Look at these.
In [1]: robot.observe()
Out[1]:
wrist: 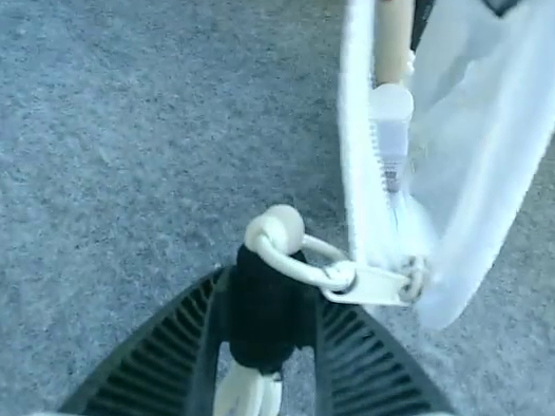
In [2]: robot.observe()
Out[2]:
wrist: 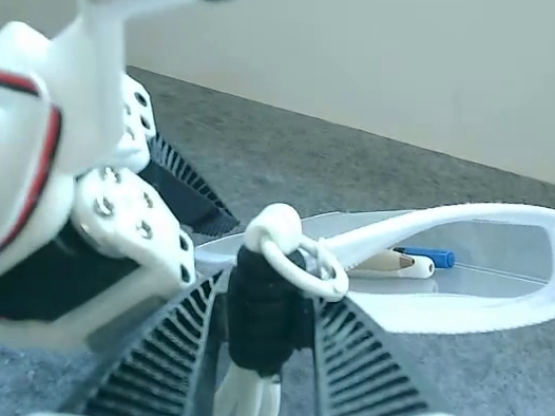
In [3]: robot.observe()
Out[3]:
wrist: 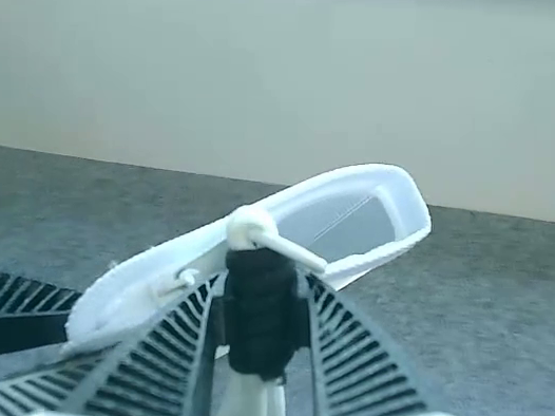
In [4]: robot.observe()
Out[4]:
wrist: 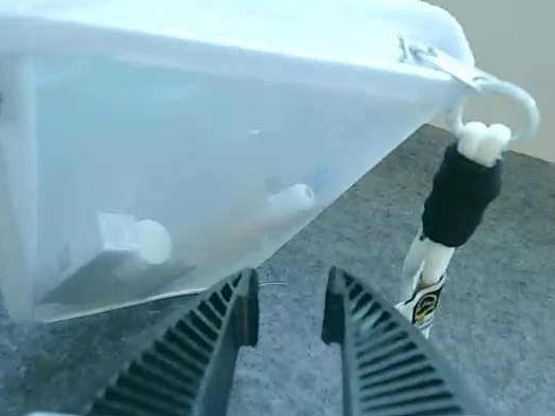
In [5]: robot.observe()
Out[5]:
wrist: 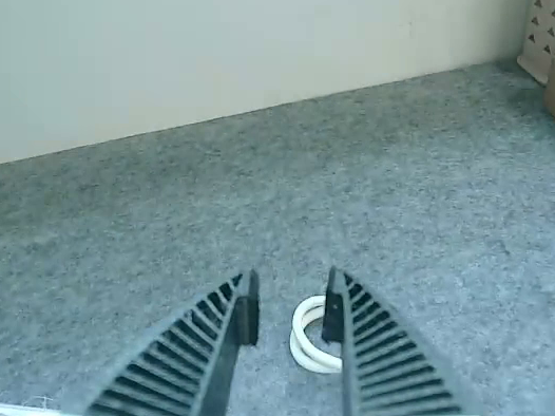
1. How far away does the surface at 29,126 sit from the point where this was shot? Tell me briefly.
Approximately 43.7cm.
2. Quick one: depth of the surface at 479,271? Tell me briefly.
It's roughly 29.7cm from the lens.
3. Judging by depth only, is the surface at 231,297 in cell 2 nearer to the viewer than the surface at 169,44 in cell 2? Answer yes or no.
yes
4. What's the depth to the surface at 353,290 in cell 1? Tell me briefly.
I'd say 11.3cm.
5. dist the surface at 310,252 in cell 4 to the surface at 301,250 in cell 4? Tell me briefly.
I'd say 0.7cm.
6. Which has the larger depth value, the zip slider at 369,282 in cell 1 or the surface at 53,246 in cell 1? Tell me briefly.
Probably the surface at 53,246 in cell 1.
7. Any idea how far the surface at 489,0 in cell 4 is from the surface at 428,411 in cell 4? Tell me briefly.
approx 38.4cm
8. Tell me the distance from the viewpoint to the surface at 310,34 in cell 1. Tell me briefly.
It's roughly 37.9cm from the lens.
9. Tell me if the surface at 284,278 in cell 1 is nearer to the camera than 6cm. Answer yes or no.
no
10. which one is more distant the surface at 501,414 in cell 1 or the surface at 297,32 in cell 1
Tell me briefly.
The surface at 297,32 in cell 1 is the farther one.
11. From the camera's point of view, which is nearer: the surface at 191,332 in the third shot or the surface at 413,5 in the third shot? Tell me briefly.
The surface at 191,332 in the third shot.
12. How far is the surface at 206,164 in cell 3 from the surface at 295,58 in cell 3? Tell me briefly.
Best guess: 17.1cm.
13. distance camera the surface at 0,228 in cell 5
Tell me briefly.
That's 38.4cm.
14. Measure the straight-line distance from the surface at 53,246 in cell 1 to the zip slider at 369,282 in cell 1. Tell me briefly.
I'd say 18.7cm.
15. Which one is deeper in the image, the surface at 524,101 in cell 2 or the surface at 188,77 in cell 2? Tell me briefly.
Probably the surface at 188,77 in cell 2.
